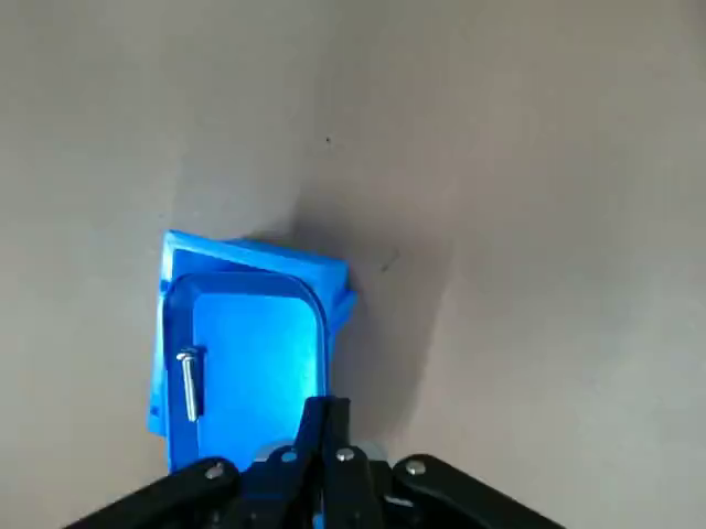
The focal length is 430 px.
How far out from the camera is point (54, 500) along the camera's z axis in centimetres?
43.3

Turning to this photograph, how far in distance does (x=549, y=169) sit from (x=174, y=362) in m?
0.27

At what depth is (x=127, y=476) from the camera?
0.40 metres

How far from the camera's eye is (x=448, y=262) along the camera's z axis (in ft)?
0.98

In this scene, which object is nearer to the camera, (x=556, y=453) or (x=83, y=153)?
(x=556, y=453)

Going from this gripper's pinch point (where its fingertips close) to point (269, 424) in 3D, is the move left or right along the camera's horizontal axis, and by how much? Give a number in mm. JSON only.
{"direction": "left", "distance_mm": 46}

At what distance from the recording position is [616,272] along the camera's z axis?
274mm

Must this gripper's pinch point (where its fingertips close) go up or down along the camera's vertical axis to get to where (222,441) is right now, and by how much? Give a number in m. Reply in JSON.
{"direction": "down", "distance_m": 0.064}

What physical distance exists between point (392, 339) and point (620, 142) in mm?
197

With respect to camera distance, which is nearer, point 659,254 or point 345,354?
point 659,254

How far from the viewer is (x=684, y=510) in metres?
0.29

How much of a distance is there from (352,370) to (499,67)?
0.24 m

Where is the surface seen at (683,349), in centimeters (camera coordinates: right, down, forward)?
(21.0, 5.4, 27.1)

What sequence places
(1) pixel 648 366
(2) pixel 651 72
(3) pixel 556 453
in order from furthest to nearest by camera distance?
(3) pixel 556 453 → (1) pixel 648 366 → (2) pixel 651 72

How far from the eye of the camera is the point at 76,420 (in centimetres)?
40.9

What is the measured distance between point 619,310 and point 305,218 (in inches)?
8.81

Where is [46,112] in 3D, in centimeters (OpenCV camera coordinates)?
(-26.3, -13.1, 36.2)

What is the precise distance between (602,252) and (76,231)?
41.8cm

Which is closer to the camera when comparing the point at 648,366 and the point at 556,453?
the point at 648,366

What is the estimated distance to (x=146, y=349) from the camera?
1.232ft

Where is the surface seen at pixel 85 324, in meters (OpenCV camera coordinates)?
(-0.246, 0.053, 0.388)

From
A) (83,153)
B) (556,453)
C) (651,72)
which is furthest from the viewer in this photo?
(83,153)

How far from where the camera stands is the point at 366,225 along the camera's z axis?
309 millimetres

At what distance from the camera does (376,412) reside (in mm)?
330

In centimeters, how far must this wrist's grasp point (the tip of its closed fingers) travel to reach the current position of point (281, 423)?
13.0

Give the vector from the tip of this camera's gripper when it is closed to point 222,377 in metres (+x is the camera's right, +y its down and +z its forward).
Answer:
(-0.078, 0.018, 0.124)

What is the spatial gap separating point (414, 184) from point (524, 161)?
7.3cm
